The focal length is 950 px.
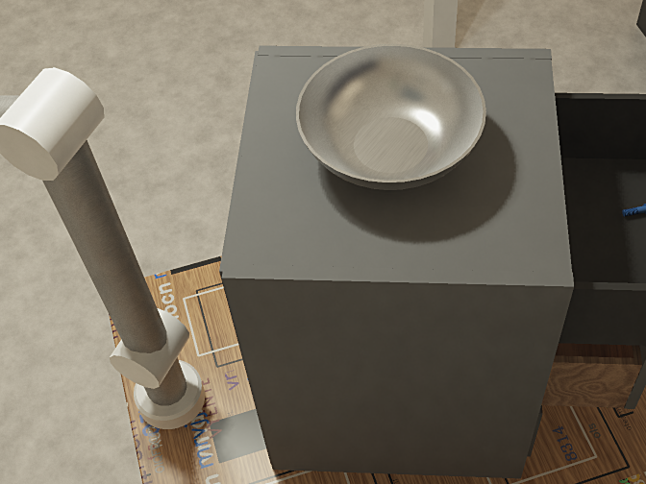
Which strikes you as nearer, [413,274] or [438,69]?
[413,274]

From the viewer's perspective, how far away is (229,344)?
1.35 m

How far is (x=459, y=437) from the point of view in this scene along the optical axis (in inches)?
43.92

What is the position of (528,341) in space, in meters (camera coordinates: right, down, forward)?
(0.200, 0.097, 0.926)

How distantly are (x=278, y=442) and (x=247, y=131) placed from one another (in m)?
0.40

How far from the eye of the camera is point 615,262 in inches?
40.27

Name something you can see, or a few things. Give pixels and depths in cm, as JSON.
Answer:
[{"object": "bolt", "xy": [639, 209], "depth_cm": 105.0}, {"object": "bowl", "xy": [390, 115], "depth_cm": 97.3}]

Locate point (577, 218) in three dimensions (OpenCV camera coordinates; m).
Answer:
(0.285, -0.026, 1.061)

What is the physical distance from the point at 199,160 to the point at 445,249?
1.90 meters

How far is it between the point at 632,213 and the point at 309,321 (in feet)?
1.29

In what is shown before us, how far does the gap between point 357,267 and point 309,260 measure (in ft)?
0.15

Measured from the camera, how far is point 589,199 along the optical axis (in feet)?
3.53

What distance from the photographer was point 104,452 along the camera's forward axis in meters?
2.20

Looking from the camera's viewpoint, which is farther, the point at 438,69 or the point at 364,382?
the point at 364,382

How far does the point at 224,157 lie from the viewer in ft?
8.89

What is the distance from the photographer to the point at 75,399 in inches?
90.13

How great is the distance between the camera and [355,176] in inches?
33.99
